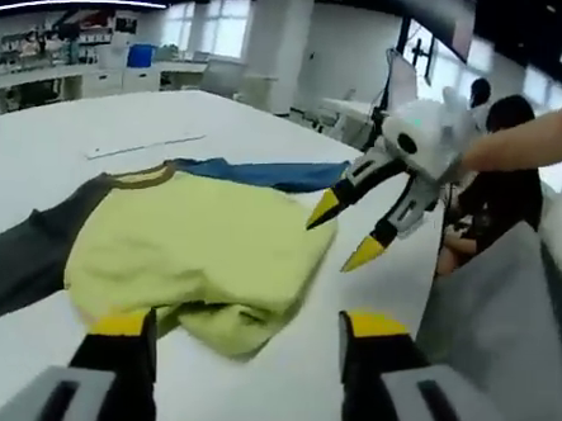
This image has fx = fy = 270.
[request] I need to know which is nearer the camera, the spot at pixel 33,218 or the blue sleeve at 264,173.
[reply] The spot at pixel 33,218.
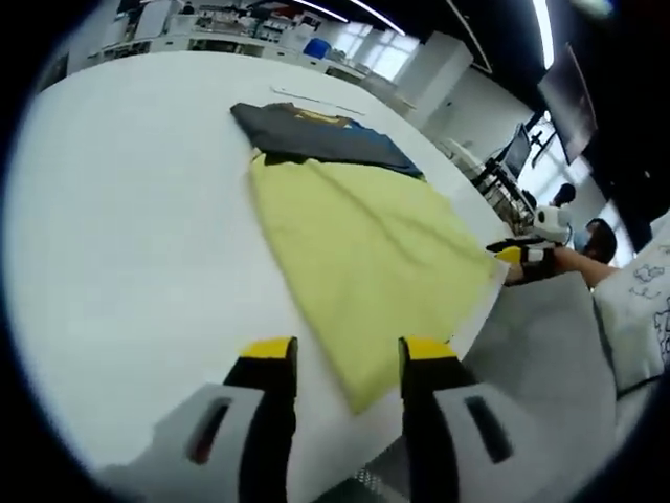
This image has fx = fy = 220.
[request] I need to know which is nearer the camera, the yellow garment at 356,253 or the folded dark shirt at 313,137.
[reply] The yellow garment.
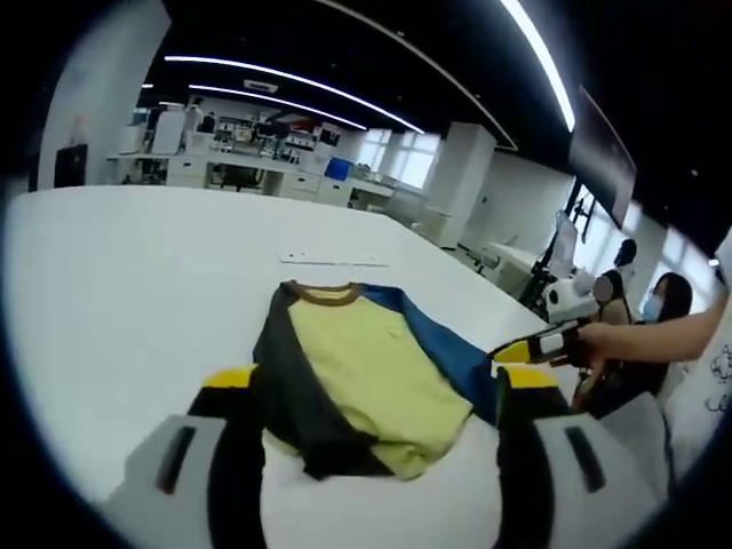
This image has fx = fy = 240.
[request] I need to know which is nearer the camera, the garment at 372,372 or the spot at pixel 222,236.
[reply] The garment at 372,372.
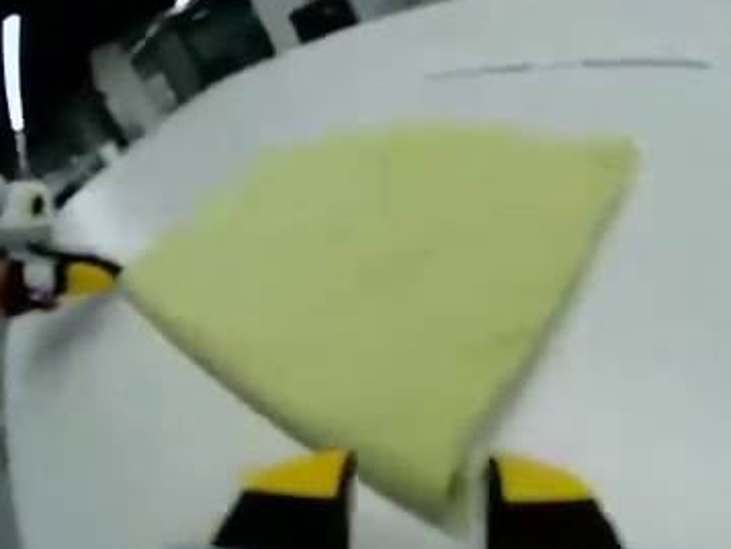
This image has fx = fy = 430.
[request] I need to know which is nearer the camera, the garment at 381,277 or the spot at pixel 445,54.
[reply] The garment at 381,277.
